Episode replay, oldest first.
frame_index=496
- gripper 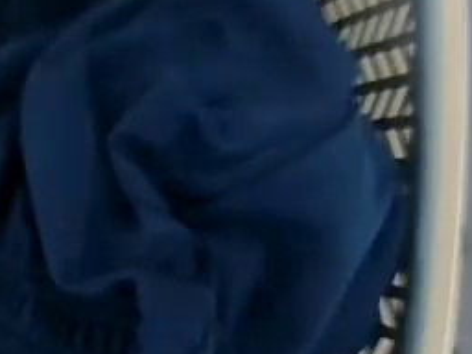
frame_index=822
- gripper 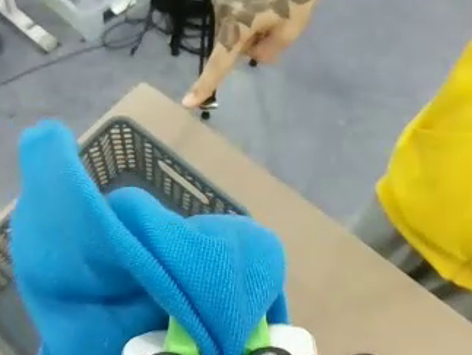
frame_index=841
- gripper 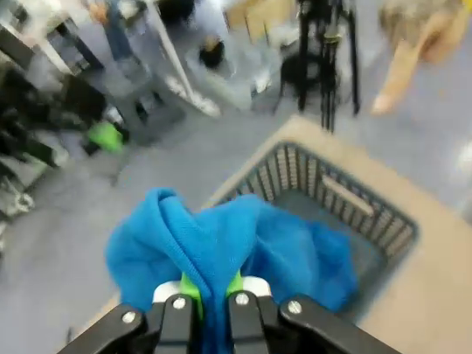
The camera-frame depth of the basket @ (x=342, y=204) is 42.9 centimeters.
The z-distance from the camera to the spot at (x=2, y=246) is 165.4 centimeters.
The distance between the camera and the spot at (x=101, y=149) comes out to 186.5 centimeters.
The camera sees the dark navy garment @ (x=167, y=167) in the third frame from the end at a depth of 20.0 centimeters.
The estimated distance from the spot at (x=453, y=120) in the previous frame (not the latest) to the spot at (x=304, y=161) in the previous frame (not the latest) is 112.8 centimeters.
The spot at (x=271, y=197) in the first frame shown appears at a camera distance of 20.5 centimeters.
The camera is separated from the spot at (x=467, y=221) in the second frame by 71.6 centimeters.
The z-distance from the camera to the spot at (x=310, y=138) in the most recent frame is 56.0 centimeters.
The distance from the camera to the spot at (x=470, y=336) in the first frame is 147.0 centimeters.
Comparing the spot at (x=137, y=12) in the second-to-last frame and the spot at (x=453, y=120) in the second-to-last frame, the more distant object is the spot at (x=137, y=12) in the second-to-last frame.
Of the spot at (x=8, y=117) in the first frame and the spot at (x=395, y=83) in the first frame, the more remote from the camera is the spot at (x=395, y=83) in the first frame.
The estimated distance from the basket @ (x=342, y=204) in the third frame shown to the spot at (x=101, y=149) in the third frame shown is 175.4 centimeters.
